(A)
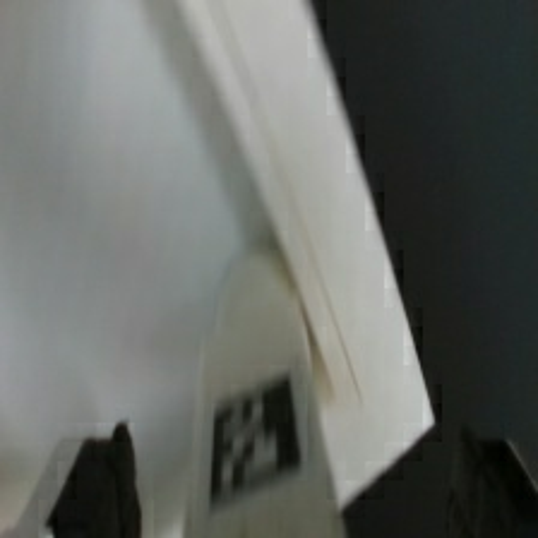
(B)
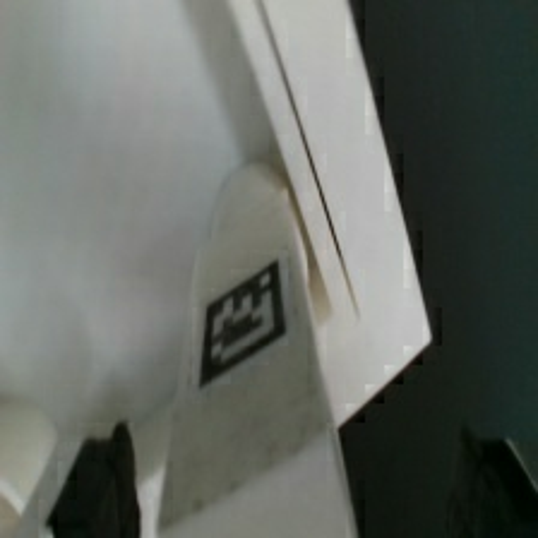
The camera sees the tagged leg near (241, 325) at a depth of 9.2 cm.
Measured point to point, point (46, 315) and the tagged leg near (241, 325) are 10.4 cm apart.
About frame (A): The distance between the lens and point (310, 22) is 10.4 cm.
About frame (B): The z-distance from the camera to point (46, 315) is 15.4 cm.
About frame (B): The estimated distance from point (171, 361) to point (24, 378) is 6.0 cm.
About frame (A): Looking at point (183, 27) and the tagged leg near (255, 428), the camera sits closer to the tagged leg near (255, 428).
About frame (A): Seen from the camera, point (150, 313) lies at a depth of 15.2 cm.
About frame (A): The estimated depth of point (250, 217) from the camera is 14.5 cm.
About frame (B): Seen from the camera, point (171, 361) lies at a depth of 16.4 cm.
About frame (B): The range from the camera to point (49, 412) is 16.4 cm.
